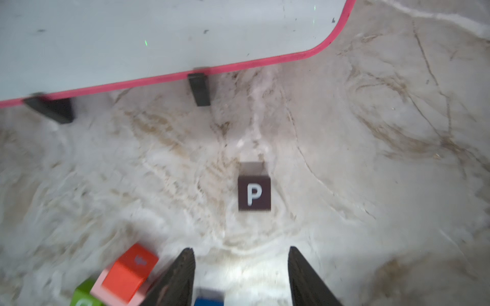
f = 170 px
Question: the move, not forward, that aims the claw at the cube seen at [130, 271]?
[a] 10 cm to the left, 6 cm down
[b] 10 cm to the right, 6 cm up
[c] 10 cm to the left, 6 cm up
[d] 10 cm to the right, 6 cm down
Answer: [a] 10 cm to the left, 6 cm down

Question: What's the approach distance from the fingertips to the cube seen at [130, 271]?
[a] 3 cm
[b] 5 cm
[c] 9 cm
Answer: [a] 3 cm

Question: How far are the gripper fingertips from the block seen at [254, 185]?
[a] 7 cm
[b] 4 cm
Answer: [a] 7 cm

